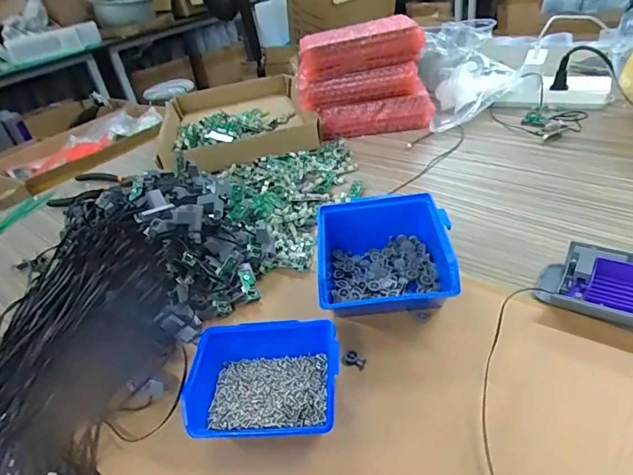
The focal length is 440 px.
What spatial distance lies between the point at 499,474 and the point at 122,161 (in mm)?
797

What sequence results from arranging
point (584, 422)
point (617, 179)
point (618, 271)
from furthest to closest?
1. point (617, 179)
2. point (618, 271)
3. point (584, 422)

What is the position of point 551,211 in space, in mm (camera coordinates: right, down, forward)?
(276, -30, 513)

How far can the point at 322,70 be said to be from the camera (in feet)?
2.455

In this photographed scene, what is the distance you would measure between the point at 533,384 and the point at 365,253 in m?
0.209

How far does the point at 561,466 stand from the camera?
27.5 centimetres

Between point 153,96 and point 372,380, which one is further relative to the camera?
point 153,96

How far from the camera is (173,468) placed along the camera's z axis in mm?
310

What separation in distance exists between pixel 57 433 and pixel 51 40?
8.122 ft

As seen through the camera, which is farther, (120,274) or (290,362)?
(120,274)

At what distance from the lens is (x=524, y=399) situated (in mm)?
309

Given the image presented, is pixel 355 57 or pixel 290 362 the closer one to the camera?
pixel 290 362

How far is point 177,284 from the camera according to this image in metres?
0.441

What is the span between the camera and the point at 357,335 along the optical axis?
390 mm

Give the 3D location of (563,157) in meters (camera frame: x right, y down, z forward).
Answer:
(0.342, -0.111, 0.605)

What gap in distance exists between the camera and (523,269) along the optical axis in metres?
0.434

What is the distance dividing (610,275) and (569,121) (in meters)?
0.390

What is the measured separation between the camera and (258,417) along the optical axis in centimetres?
32.2

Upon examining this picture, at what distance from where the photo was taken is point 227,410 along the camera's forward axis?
33.1 centimetres

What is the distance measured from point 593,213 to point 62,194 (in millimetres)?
765

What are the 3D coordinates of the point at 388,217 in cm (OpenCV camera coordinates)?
(7.5, -2.1, 45.9)

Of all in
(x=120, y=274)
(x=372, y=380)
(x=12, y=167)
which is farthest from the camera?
(x=12, y=167)

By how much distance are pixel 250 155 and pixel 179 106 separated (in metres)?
0.352
